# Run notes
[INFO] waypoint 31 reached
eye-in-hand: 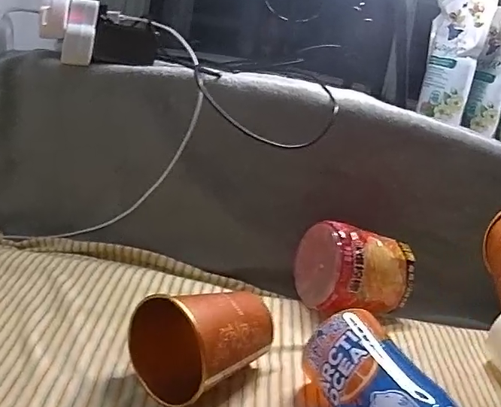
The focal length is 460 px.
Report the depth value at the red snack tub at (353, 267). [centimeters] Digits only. 39.6
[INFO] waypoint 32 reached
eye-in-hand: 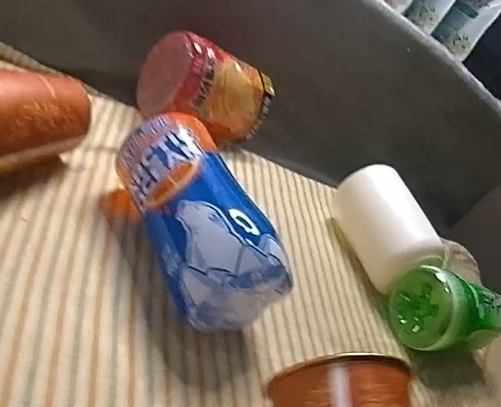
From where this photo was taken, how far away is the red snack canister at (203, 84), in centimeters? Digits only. 36.4
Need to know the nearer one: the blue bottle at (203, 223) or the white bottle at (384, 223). blue bottle
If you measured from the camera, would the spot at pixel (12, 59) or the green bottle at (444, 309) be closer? green bottle at (444, 309)
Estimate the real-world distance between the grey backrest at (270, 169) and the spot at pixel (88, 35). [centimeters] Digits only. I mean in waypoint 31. 22.8
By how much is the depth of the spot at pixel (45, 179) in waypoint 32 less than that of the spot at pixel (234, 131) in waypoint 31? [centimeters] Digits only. 18.0
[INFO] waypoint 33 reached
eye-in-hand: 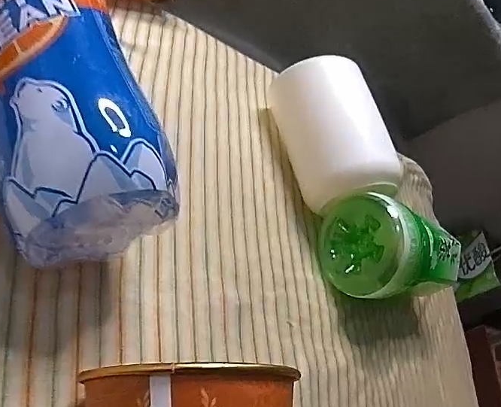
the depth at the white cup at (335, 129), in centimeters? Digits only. 29.0
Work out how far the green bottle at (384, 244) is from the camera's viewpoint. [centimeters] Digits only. 26.8
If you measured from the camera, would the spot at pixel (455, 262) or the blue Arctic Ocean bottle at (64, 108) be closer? blue Arctic Ocean bottle at (64, 108)
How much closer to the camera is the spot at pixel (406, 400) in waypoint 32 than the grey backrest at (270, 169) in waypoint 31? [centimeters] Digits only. 28.4
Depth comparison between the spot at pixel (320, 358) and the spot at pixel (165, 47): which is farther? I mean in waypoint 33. spot at pixel (165, 47)
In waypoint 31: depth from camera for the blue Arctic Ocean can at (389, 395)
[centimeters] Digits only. 24.3
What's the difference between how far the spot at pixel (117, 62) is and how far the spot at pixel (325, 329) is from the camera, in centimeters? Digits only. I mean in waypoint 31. 14.7
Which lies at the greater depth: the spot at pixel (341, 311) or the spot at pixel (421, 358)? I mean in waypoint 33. spot at pixel (421, 358)
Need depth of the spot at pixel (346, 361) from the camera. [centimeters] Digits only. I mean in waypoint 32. 17.9
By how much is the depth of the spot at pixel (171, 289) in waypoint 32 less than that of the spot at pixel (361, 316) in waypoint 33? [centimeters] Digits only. 6.7
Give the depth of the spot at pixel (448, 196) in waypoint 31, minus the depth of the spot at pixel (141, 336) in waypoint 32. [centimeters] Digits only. 25.7
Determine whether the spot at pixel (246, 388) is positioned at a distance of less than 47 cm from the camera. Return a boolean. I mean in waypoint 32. true
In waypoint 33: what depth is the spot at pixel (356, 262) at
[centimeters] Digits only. 28.0
